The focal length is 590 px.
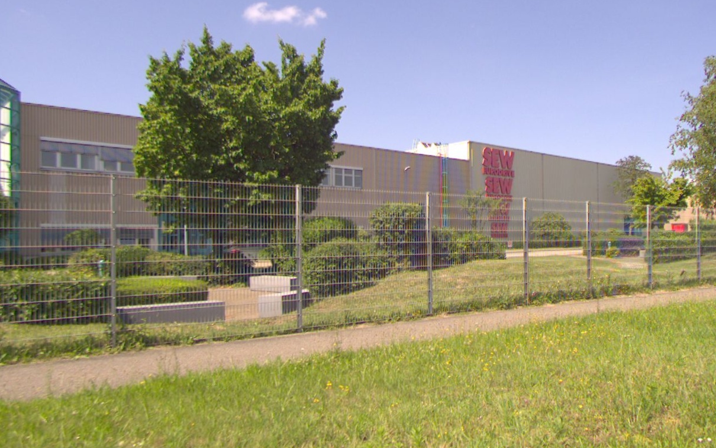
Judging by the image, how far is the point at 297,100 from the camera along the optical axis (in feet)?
64.6

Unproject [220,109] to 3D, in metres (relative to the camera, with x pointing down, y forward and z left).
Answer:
(-3.38, 18.51, 4.23)

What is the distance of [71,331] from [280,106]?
12.2 metres

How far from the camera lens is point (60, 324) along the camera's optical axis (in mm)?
8697

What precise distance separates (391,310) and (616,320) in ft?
11.8

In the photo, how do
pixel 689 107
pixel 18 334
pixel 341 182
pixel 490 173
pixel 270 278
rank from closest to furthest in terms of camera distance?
pixel 18 334 → pixel 270 278 → pixel 689 107 → pixel 341 182 → pixel 490 173

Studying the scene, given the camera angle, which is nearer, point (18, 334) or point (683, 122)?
point (18, 334)

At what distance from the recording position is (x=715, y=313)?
9.08 metres

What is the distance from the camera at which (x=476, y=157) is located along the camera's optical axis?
67.7m

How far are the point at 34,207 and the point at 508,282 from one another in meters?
36.2

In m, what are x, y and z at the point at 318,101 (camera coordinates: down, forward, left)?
(-4.03, 20.33, 1.35)

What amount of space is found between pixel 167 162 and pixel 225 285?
4597 mm

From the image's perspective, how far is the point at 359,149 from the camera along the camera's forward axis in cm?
5643

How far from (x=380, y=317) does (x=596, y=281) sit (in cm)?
640

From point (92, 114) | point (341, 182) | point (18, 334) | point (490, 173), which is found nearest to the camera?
point (18, 334)

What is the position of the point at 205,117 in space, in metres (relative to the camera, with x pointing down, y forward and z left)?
(-3.46, 20.26, 5.13)

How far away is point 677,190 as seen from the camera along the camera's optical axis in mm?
36336

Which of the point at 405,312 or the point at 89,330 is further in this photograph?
the point at 405,312

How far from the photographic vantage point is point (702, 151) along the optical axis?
22.9 meters

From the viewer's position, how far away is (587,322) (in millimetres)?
8088

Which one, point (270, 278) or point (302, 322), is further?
point (270, 278)

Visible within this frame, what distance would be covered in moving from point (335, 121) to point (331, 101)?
2.12 meters

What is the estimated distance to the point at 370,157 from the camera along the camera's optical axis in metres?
57.3
